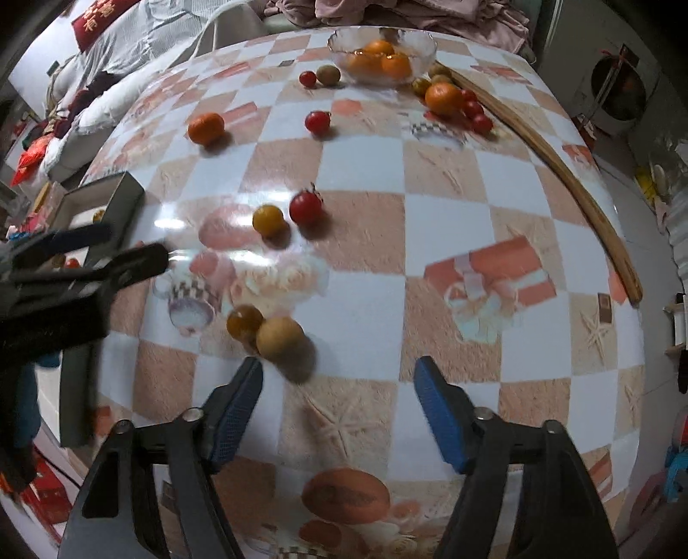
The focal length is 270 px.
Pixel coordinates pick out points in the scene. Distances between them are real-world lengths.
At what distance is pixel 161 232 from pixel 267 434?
19.0 cm

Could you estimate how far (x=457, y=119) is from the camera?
19.9 cm

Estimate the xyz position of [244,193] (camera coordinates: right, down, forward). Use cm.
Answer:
(-7.5, -8.1, 19.4)

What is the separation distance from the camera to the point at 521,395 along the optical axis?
0.427 feet

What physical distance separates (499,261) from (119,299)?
1.032 feet

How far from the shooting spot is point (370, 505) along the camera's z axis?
0.122 m

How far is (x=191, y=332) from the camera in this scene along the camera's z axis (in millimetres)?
166

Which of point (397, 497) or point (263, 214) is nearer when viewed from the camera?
point (397, 497)

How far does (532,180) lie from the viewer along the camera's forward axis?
173 mm

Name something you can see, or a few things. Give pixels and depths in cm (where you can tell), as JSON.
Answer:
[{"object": "yellow tomato", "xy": [268, 220], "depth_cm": 16.5}, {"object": "wooden stick", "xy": [559, 168]}, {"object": "tan round fruit", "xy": [280, 339], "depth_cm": 13.6}, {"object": "red tomato", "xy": [305, 207], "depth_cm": 16.3}, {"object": "orange", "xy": [207, 128], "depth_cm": 19.9}]

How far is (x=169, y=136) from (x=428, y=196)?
0.318 metres

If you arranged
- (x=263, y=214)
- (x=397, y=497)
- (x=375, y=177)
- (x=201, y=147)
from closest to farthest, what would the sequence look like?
(x=397, y=497)
(x=263, y=214)
(x=375, y=177)
(x=201, y=147)

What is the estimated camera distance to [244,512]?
125 millimetres

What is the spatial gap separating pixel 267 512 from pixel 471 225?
0.791 feet

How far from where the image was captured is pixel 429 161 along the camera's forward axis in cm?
18.6

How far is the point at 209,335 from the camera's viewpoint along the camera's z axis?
6.45 inches

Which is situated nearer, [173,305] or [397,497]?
[397,497]

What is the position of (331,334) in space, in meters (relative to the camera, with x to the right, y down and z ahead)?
(-0.003, 0.024, 0.156)
